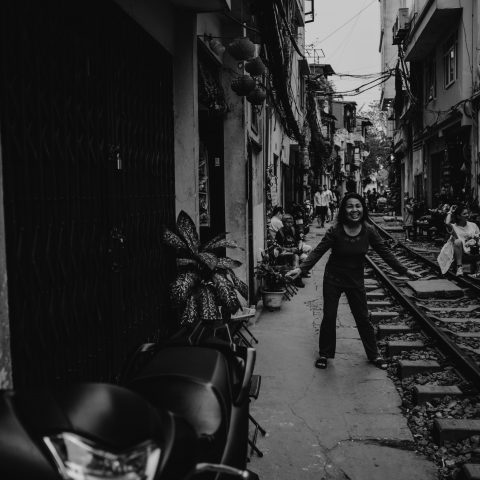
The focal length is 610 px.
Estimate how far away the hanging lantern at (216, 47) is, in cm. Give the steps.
Edge pixels: (209, 39), (224, 54)
Actual span ≈ 26.4 cm
Span in pixels = √((224 − 209)² + (54 − 39)²) = 21 px
Distance = focal length × actual span / span in pixels = 610 × 26.4 / 21 = 766.9 cm
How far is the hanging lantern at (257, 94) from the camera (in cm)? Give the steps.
Edge pixels: (264, 89), (251, 104)
Actual span ≈ 27.8 cm
Span in pixels = √((264 − 251)² + (104 − 89)²) = 20 px
Distance = focal length × actual span / span in pixels = 610 × 27.8 / 20 = 847.9 cm
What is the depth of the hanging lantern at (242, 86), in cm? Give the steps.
Edge pixels: (231, 85), (256, 85)
Actual span ≈ 32.2 cm
Span in pixels = 256 − 231 = 25 px
Distance = focal length × actual span / span in pixels = 610 × 32.2 / 25 = 785.7 cm
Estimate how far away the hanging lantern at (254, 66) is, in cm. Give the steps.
Edge pixels: (244, 66), (265, 66)
Actual span ≈ 26.9 cm
Span in pixels = 265 − 244 = 21 px
Distance = focal length × actual span / span in pixels = 610 × 26.9 / 21 = 781.4 cm
